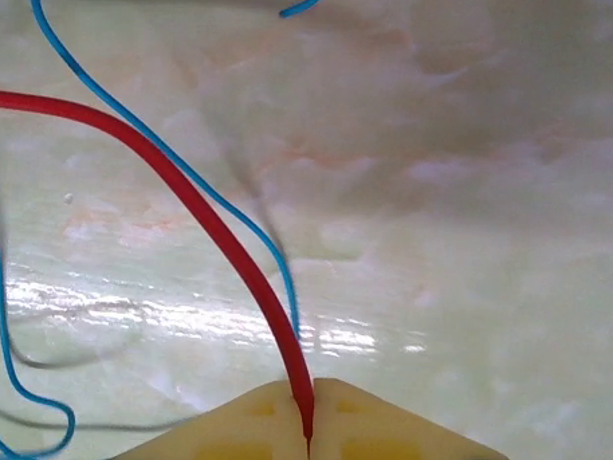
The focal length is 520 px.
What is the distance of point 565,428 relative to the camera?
0.528ft

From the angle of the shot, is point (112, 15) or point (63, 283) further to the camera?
point (63, 283)

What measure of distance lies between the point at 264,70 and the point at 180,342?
0.270 ft

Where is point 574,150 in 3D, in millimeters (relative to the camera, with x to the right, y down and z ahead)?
(70, -21, 137)

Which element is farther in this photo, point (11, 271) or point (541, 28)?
point (11, 271)

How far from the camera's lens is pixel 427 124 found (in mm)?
136

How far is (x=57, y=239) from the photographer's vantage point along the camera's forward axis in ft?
0.482

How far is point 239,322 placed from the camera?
6.04 inches

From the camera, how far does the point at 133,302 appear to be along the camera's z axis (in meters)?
0.152

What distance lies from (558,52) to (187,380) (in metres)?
0.137

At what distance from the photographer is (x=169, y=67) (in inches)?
5.22

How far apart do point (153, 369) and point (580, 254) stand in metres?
0.127

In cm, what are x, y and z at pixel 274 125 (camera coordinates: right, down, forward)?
(-0.8, -2.8, 13.6)

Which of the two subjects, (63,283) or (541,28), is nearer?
(541,28)

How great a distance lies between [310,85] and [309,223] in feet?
0.122

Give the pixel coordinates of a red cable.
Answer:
(140,142)

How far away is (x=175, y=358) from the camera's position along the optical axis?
15.7 cm

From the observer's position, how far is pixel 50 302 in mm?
153
